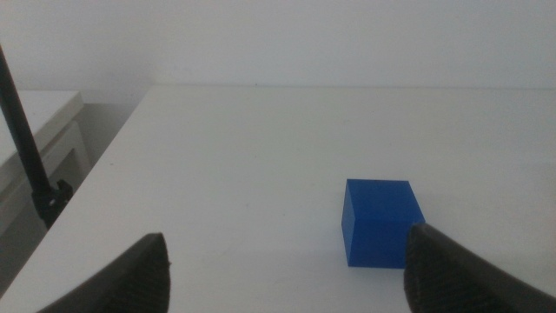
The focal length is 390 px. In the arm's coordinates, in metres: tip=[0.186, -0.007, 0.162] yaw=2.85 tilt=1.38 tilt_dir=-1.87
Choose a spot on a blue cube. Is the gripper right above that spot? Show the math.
Blue cube: at (380, 220)
Where the gripper would land: below the image
Offset right in the image ≈ 0.072 m
Offset up in the image ≈ 0.131 m
Image right, in the arm's axes = (cos(yaw), sin(yaw)) = (cos(2.85), sin(2.85)) = (-0.958, 0.287)
Image up, in the arm's axes = (-sin(yaw), cos(yaw)) = (-0.287, -0.958)
Move = offset right × image right + offset up × image up = 0.072 × (-0.958, 0.287) + 0.131 × (-0.287, -0.958) = (-0.107, -0.105) m
Target = tip + move = (0.186, -0.007) + (-0.107, -0.105) = (0.079, -0.112) m
Length of the move = √((-0.107)² + (-0.105)²) = 0.150 m
Lined up (within 0.02 m)? 0.150 ≥ 0.02, so no
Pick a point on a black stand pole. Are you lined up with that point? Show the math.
Black stand pole: at (26, 148)
Where the gripper would land: below the image
Offset right in the image ≈ -0.259 m
Offset up in the image ≈ 0.271 m
Image right, in the arm's axes = (cos(yaw), sin(yaw)) = (cos(2.85), sin(2.85)) = (-0.958, 0.287)
Image up, in the arm's axes = (-sin(yaw), cos(yaw)) = (-0.287, -0.958)
Move = offset right × image right + offset up × image up = -0.259 × (-0.958, 0.287) + 0.271 × (-0.287, -0.958) = (0.170, -0.334) m
Target = tip + move = (0.186, -0.007) + (0.170, -0.334) = (0.356, -0.341) m
Length of the move = √(0.170² + (-0.334)²) = 0.375 m
Lined up (within 0.02 m)? 0.375 ≥ 0.02, so no
